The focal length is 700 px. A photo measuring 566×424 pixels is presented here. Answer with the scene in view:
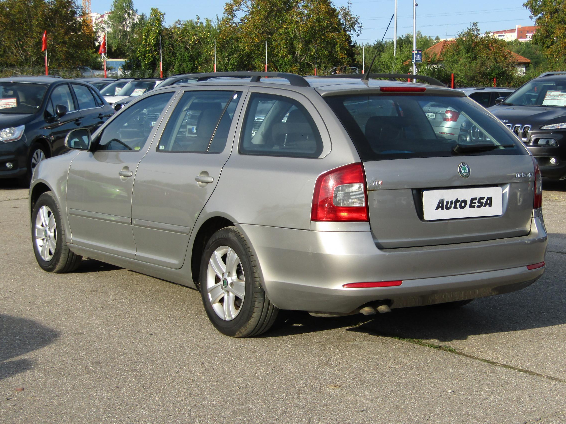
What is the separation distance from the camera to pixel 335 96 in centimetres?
413

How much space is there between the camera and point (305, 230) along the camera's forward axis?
380 cm

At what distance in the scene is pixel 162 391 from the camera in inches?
140

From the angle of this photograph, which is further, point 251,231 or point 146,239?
point 146,239

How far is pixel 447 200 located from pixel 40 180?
12.5ft

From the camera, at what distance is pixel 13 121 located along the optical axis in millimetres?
11842

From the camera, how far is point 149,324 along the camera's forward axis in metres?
4.68

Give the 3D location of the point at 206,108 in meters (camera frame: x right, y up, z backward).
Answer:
(-0.52, 0.71, -4.84)

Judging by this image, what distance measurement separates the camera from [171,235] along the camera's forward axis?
4.74m

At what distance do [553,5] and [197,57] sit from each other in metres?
28.6

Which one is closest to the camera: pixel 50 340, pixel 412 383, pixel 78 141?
pixel 412 383

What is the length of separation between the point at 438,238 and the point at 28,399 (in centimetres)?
229

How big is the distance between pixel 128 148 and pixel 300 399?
2.69 m

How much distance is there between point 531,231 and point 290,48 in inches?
2154

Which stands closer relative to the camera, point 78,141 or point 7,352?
point 7,352

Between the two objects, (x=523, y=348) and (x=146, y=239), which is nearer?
(x=523, y=348)

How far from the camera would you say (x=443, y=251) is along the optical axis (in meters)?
3.86

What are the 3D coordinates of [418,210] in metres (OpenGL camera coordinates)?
(0.74, 0.01, -3.84)

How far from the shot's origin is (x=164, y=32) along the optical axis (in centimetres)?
5815

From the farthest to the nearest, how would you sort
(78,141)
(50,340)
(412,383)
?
(78,141) → (50,340) → (412,383)

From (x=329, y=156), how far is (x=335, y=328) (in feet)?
4.26

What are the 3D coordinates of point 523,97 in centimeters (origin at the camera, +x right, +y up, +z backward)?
(428, 203, -1247)

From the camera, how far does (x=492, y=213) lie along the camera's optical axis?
4.04 meters
